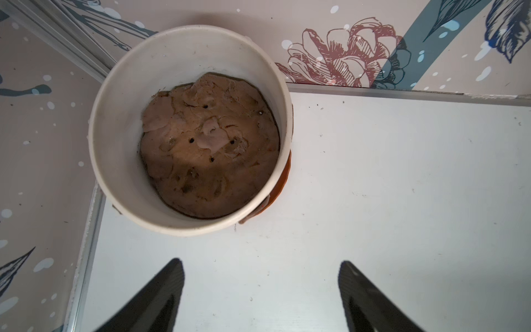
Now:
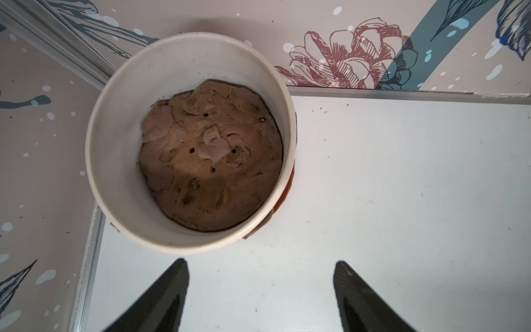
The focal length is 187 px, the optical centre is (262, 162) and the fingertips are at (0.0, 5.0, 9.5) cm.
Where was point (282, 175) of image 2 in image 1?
[278, 163]
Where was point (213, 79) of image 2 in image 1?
[212, 72]
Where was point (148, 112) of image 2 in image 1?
[149, 102]
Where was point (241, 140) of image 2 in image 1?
[239, 131]
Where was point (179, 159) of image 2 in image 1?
[178, 149]
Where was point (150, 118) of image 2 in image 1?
[151, 109]
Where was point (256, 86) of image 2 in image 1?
[255, 79]
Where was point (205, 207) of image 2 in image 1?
[203, 195]
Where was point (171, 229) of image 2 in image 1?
[170, 215]
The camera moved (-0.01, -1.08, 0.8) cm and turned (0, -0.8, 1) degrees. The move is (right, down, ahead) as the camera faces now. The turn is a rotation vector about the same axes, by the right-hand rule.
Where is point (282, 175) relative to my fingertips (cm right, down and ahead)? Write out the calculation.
Same point in image 1: (278, 163)
Lens distortion: small
Without the rotation = (278, 163) rotated by (0, 0.8, -1) degrees = (281, 163)
Parallax in y = 163 - 175 = -12 px
Pixels from centre = 163 - 162 = 1 px
Depth = (focal length · move down - pixels from centre · move ahead) / parallax = (187 · (-1.08) - 1 · 0.8) / (-12) = (-201.96 - 0.8) / (-12) = -202.76 / (-12) = 16.9 cm
Right of the camera = (x - centre x) · depth / focal length = (282 - 262) · 16.9 / 187 = 1.8 cm
Down from the camera = (y - centre y) · depth / focal length = (175 - 162) · 16.9 / 187 = 1.2 cm
From the fingertips = (right, down, depth) - fingertips = (1.8, 1.2, 16.9) - (0.0, 5.0, 9.5) = (1.8, -3.8, 7.4) cm
Between the fingers? no
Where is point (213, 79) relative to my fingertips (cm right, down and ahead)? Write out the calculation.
Same point in image 1: (212, 72)
Lens distortion: small
Without the rotation = (212, 72) rotated by (0, 0.8, -1) degrees = (213, 73)
Parallax in y = 73 - 79 = -6 px, too small to triangulate
Depth by eye ≈ 25.7 cm
Right of the camera ≈ -6.8 cm
Down from the camera ≈ -10.6 cm
From the fingertips = (right, down, depth) - fingertips = (-6.8, -10.6, 25.7) - (0.0, 5.0, 9.5) = (-6.8, -15.6, 16.2) cm
Between the fingers? no
